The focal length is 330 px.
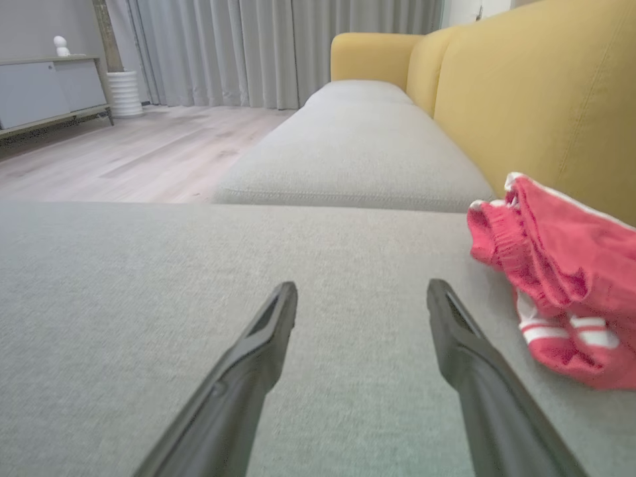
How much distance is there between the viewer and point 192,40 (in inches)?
139.19

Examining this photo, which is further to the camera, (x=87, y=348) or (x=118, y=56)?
(x=118, y=56)

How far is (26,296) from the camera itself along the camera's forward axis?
0.270 m

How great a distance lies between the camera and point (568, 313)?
174 mm

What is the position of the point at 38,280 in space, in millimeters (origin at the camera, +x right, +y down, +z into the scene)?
(-230, 35, 288)

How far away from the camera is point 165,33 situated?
11.592 feet

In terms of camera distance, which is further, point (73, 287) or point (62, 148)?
point (62, 148)

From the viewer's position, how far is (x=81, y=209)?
1.438 feet

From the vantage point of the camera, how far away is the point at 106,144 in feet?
7.692

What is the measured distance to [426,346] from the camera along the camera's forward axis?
20.8 centimetres

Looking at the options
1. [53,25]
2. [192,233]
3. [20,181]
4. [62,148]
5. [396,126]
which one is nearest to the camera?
[192,233]

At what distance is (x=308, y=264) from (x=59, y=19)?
3.520 meters

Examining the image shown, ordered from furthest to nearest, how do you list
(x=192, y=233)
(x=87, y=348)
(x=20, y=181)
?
1. (x=20, y=181)
2. (x=192, y=233)
3. (x=87, y=348)

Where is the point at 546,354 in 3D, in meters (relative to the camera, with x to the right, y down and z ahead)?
(0.140, 0.071, 0.179)

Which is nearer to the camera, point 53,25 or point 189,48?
point 53,25

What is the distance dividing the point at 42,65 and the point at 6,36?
42.7cm

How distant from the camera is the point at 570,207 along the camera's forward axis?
0.825ft

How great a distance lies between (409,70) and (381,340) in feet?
8.481

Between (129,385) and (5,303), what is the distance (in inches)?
5.95

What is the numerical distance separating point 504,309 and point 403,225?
0.160 metres

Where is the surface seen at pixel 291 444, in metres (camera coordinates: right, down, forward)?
(-0.014, 0.105, 0.161)

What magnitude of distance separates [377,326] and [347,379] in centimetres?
4.8

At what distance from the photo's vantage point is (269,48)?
11.314 feet
